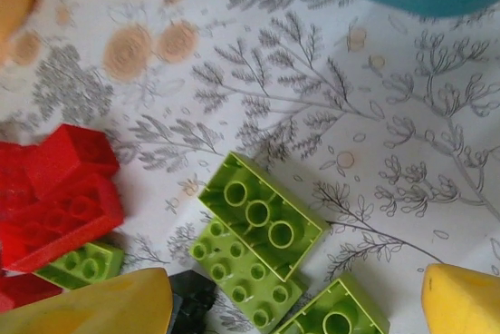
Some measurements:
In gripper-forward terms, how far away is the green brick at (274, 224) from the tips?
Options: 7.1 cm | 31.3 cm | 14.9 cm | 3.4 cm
7.1 cm
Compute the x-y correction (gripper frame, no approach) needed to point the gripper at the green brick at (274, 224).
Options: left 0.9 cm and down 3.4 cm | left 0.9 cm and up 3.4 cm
left 0.9 cm and down 3.4 cm
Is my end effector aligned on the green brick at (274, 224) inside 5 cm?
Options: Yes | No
Yes
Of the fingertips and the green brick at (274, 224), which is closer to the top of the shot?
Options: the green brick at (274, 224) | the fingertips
the green brick at (274, 224)
